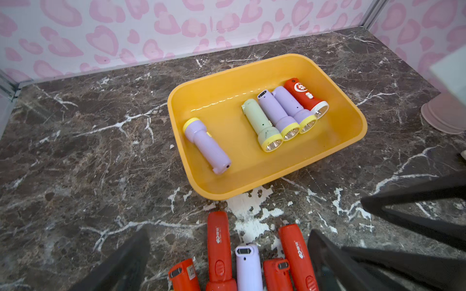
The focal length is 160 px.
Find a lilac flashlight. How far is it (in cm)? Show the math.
Location: (195, 129)
Opposite edges: (187, 121), (226, 169)
Size in the image = √((226 - 187)² + (169 - 121)²) = 62 px
Actual size ≈ 12.2 cm
Distance from the camera = focal length × actual size / size in the image = 160 × 12.2 / 62 = 31.5 cm
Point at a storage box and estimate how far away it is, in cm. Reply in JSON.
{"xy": [209, 98], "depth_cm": 39.8}
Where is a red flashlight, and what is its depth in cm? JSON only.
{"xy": [296, 254], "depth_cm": 23.9}
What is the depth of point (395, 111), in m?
0.41
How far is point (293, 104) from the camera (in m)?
0.37
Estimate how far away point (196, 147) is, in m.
0.35
